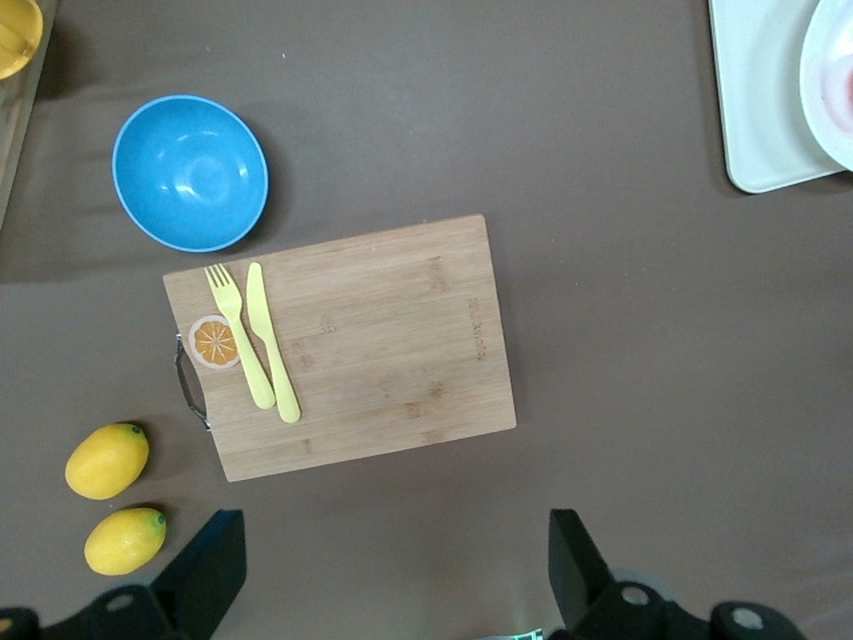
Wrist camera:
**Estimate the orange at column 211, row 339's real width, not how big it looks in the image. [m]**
0.049 metres

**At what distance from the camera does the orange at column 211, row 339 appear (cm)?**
52.8 centimetres

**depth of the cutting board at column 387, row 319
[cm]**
53.7 centimetres

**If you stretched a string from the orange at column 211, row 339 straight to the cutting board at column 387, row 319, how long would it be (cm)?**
18.1 centimetres

